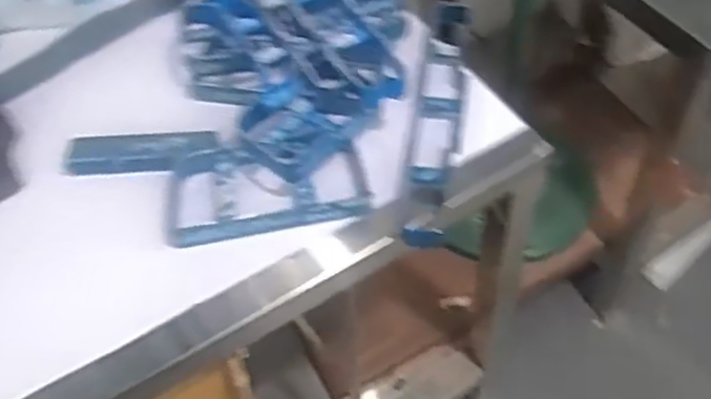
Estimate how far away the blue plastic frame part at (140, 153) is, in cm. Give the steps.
Edges: (65, 153), (215, 145)
Real size ≈ 17.4 cm
Apparent size = √((215 − 65)² + (153 − 145)²) = 150 px
Focal length ≈ 740 px
Depth = focal length × real size ÷ apparent size = 740 × 17.4 ÷ 150 = 85.8 cm
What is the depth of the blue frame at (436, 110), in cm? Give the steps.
Edges: (454, 1), (419, 248)
Real size ≈ 30.8 cm
Apparent size = √((454 − 419)² + (248 − 1)²) = 249 px
Depth = focal length × real size ÷ apparent size = 740 × 30.8 ÷ 249 = 91.5 cm
